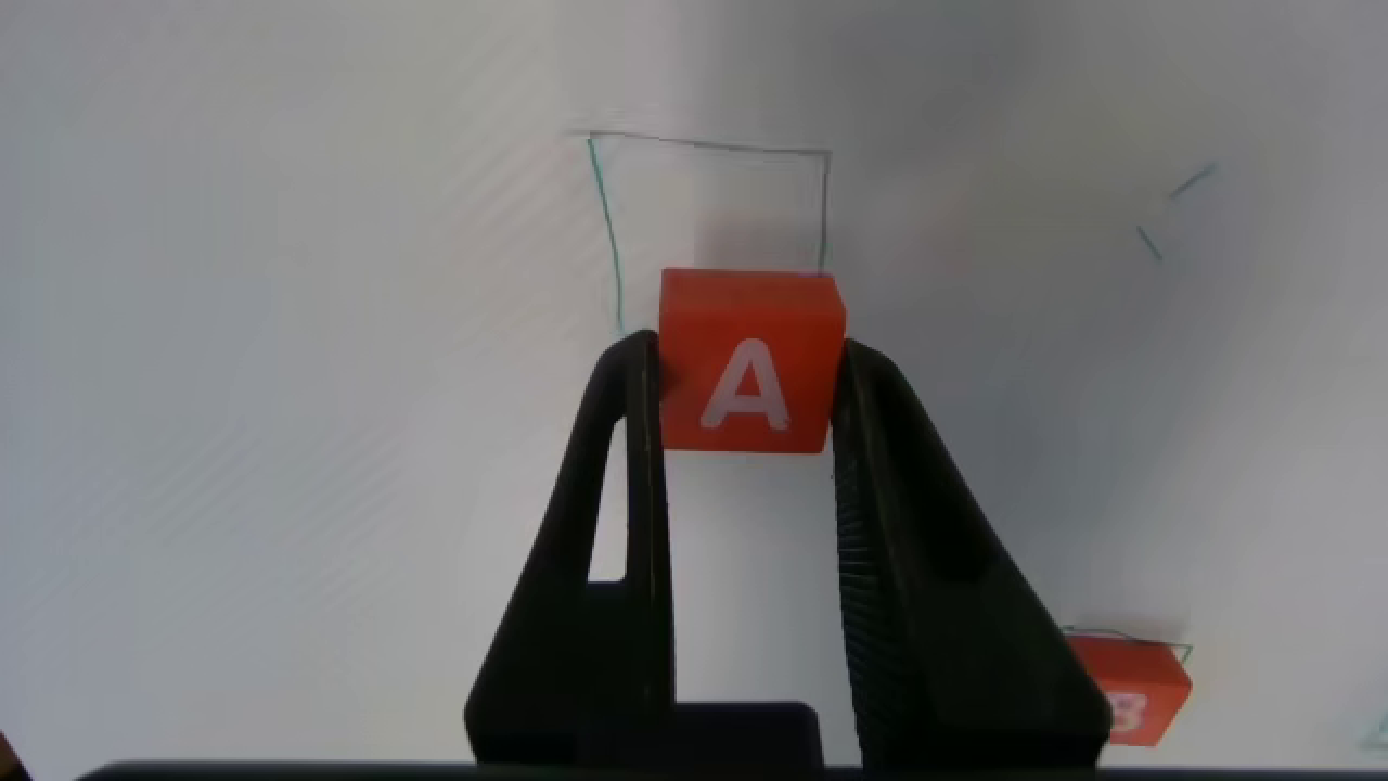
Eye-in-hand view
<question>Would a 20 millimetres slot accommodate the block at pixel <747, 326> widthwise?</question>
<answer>no</answer>
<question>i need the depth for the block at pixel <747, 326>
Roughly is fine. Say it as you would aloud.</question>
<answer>one hundred eighteen millimetres</answer>
